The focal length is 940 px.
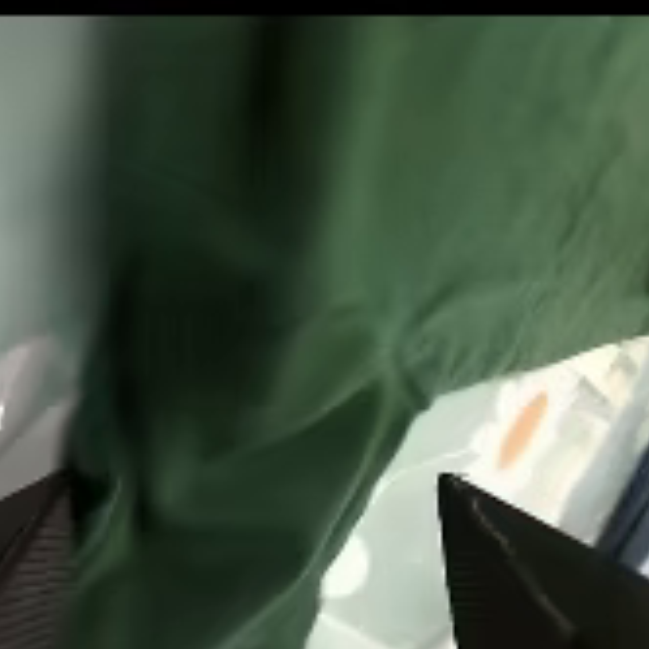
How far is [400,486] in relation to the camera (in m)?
0.292

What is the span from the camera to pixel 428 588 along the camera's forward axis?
354 mm

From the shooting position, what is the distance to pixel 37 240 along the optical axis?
0.139 metres

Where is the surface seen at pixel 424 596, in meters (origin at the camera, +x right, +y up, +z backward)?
(0.038, -0.103, -0.355)

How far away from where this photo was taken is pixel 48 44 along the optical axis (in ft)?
0.411

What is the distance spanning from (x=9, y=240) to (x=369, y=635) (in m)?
0.238

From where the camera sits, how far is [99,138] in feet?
0.457

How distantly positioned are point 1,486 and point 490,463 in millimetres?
223

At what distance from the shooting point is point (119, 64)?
0.136 metres

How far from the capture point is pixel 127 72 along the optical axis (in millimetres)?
138

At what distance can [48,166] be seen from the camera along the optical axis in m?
0.134

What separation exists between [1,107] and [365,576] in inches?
8.50

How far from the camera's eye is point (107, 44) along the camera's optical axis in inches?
5.22

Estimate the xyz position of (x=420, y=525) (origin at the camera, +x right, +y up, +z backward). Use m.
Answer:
(0.032, -0.068, -0.318)

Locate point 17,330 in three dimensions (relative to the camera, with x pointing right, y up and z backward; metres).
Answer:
(-0.048, -0.001, -0.143)
